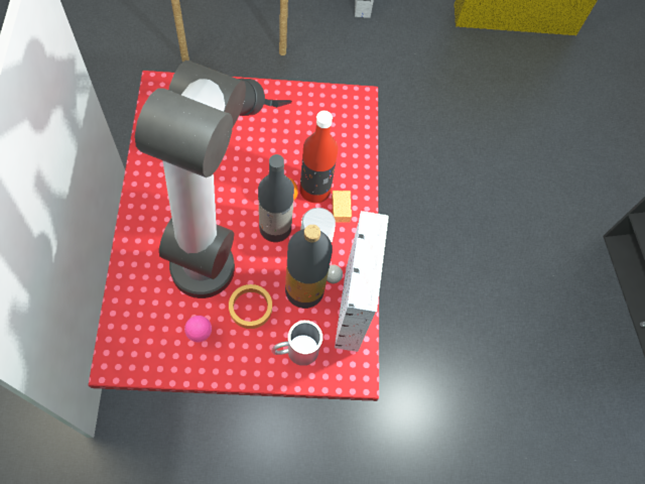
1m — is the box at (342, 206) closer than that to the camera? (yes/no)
no
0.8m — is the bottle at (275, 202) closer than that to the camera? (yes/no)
no
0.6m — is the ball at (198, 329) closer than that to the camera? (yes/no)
no
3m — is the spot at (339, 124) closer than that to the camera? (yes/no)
yes
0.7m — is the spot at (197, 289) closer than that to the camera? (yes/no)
no
